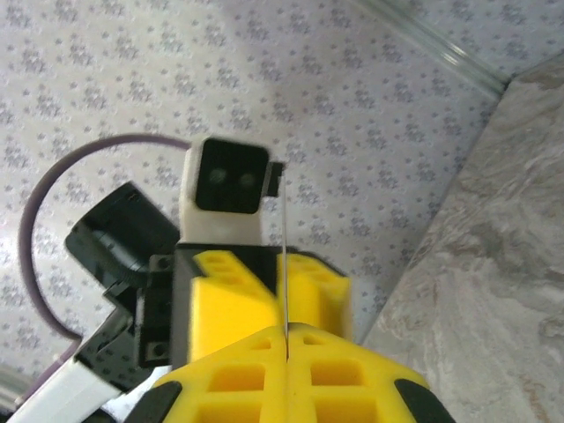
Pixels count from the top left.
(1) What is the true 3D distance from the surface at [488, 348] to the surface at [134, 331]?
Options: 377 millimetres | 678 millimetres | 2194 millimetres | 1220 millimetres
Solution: 377 millimetres
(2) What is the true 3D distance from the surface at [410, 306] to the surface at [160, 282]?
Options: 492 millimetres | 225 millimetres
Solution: 492 millimetres
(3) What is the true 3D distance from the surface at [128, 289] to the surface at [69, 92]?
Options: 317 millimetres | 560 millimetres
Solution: 560 millimetres
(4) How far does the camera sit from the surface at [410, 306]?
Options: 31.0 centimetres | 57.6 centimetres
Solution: 57.6 centimetres
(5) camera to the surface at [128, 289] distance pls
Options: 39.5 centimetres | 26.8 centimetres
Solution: 26.8 centimetres
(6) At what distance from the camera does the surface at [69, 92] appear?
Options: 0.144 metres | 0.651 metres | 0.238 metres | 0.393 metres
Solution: 0.651 metres
